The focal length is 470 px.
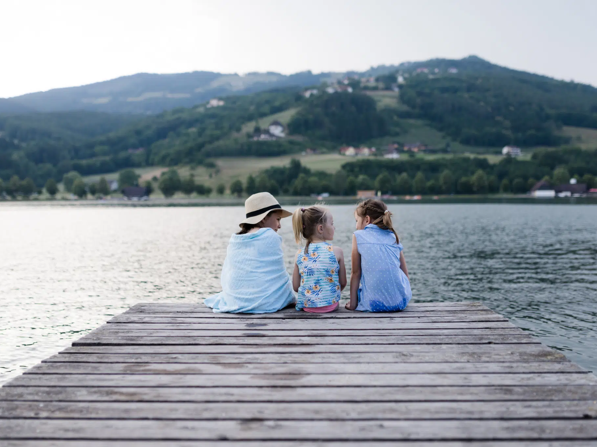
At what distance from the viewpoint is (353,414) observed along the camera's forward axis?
3660 mm

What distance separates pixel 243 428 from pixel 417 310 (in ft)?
14.1

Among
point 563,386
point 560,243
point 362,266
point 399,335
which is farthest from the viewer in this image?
point 560,243

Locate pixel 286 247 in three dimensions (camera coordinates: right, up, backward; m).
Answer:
(-0.79, -1.62, -31.44)

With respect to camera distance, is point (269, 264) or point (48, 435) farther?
point (269, 264)

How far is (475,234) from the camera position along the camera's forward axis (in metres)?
39.4

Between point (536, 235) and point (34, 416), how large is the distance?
40.5 meters

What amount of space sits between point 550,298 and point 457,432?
1493 cm

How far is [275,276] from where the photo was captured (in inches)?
269

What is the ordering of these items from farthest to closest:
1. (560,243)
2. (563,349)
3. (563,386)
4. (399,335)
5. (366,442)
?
(560,243) → (563,349) → (399,335) → (563,386) → (366,442)

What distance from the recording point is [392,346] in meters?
5.32

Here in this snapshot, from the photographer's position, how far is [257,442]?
10.8ft

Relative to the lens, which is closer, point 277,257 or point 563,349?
point 277,257

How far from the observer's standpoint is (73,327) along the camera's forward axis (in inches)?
514

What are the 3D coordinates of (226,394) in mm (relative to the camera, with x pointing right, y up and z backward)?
(-617, -1470, -4008)

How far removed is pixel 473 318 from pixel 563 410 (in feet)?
9.72

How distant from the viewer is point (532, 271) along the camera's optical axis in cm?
2169

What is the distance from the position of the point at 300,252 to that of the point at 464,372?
9.83 ft

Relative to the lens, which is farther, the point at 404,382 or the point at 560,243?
the point at 560,243

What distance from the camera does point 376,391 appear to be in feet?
13.3

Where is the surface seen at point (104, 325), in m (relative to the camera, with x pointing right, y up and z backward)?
(-2.69, -1.42, -6.53)

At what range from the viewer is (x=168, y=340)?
5.68 m

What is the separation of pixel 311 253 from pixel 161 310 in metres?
2.64
